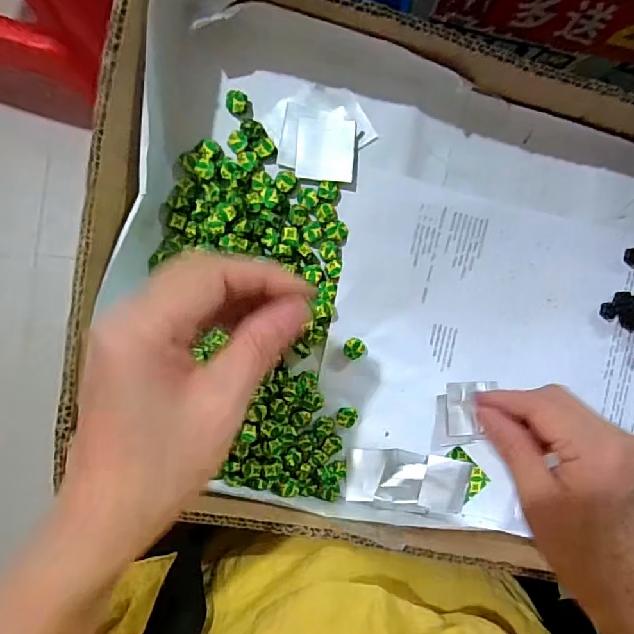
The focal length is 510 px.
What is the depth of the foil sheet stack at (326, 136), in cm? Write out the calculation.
Opposite edges: (267, 132), (376, 132)
Actual span ≈ 6.5 cm
Span in the image = 376 - 267 = 109 px
Depth = focal length × actual span / span in the image = 510 × 6.5 / 109 = 30.4 cm
